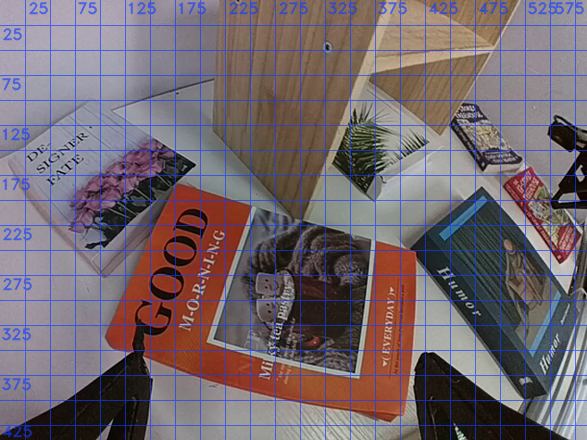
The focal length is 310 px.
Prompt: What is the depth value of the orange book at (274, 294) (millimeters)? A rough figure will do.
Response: Around 275 mm.

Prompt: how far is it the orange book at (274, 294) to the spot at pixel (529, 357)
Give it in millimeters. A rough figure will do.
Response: Around 322 mm.

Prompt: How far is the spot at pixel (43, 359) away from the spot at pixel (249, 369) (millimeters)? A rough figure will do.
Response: Around 211 mm.

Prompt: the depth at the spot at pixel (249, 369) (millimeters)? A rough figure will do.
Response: Around 235 mm.

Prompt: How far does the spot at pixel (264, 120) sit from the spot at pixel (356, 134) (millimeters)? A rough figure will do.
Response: Around 161 mm.

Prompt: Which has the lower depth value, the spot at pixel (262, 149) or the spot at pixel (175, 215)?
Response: The spot at pixel (175, 215).

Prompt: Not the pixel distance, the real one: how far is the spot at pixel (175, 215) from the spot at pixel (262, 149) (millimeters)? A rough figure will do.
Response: Around 131 mm.

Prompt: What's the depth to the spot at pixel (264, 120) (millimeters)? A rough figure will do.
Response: Around 332 mm.

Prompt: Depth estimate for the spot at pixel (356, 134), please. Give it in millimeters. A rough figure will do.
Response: Around 433 mm.

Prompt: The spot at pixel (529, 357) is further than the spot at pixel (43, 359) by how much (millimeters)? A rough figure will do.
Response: Around 49 mm.

